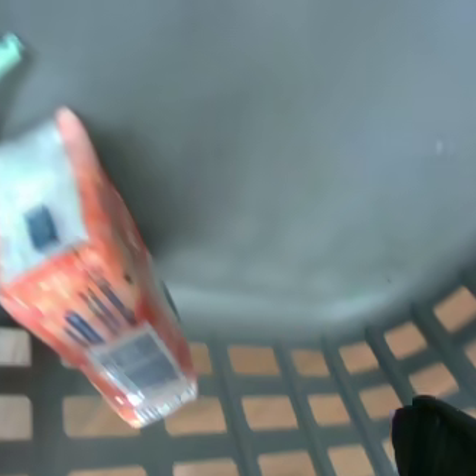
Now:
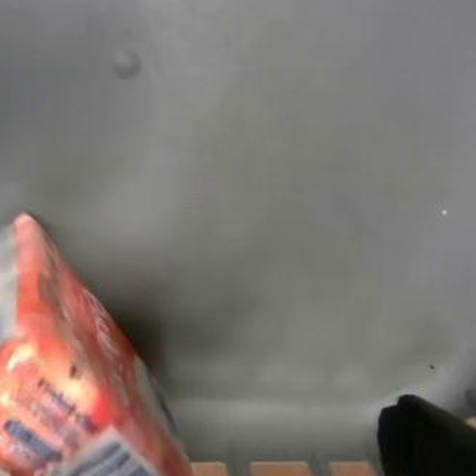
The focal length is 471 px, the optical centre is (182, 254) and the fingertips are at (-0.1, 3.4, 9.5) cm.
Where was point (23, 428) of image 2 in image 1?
[80, 319]
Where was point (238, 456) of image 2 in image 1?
[217, 339]
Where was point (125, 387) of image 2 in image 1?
[150, 280]
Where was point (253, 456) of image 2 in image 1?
[230, 340]
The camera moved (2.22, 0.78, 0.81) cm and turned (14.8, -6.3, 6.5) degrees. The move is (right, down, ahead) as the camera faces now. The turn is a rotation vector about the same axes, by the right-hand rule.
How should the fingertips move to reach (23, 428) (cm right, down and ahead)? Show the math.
In image 1: (80, 319)
Lens distortion: small
Without the rotation = (80, 319) rotated by (-14.8, 6.3, -6.5) degrees = (143, 457)
Disparity in x = 143 − 23 = 120 px
Pixels from centre = 143 − 182 = -39 px
Depth = (focal length × move right − pixels from centre × move ahead) / disparity = (471 × 2.22 − (-39) × 0.81) / 120 = (1045.62 − (-31.59)) / 120 = 1077.21 / 120 = 9.0 cm
Right of the camera = (x − centre x) × depth / focal length = (23 − 182) × 9.0 / 471 = -3.0 cm
Down from the camera = (y − centre y) × depth / focal length = (428 − 254) × 9.0 / 471 = 3.3 cm
From the fingertips = (right, down, depth) − fingertips = (-3.0, 3.3, 9.0) − (-0.1, 3.4, 9.5) = (-2.9, -0.1, -0.5) cm
Would the fingertips close on that exact spot? maybe
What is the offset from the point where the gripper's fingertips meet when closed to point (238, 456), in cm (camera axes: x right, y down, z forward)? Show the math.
In image 1: (217, 339)
Lens distortion: small
Without the rotation = (217, 339) rotated by (-14.8, 6.3, -6.5) degrees = (293, 468)
Disparity in x = 293 − 238 = 55 px
Pixels from centre = 293 − 182 = 111 px
Depth = (focal length × move right − pixels from centre × move ahead) / disparity = (471 × 2.22 − 111 × 0.81) / 55 = (1045.62 − 89.91) / 55 = 955.71 / 55 = 17.4 cm
Right of the camera = (x − centre x) × depth / focal length = (238 − 182) × 17.4 / 471 = 2.1 cm
Down from the camera = (y − centre y) × depth / focal length = (456 − 254) × 17.4 / 471 = 7.5 cm
From the fingertips = (right, down, depth) − fingertips = (2.1, 7.5, 17.4) − (-0.1, 3.4, 9.5) = (2.2, 4.1, 7.9) cm
Would the fingertips close on that exact spot? no
